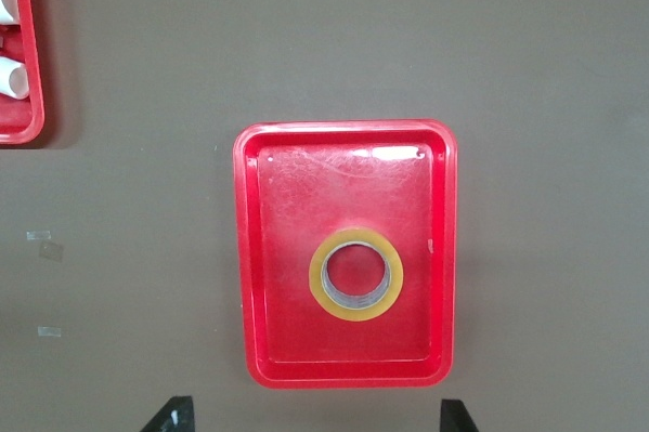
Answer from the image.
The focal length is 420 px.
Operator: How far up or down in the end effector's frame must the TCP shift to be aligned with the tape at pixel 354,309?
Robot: down 42 mm
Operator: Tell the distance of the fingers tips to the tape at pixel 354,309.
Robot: roughly 343 mm
